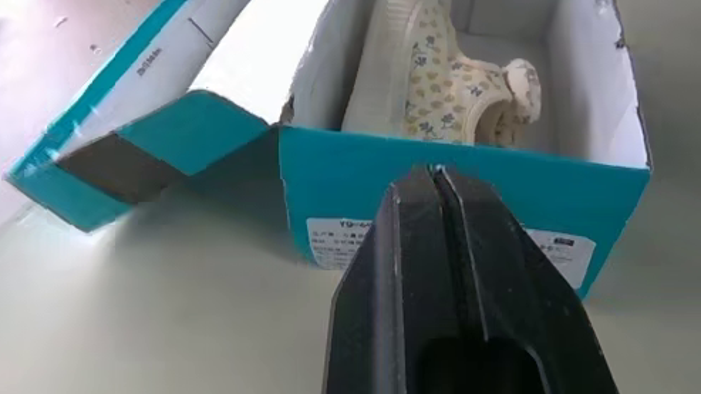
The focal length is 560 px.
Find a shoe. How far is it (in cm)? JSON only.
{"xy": [418, 88], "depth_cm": 26.8}
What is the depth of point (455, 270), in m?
0.069
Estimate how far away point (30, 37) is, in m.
0.366
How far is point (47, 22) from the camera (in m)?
0.380
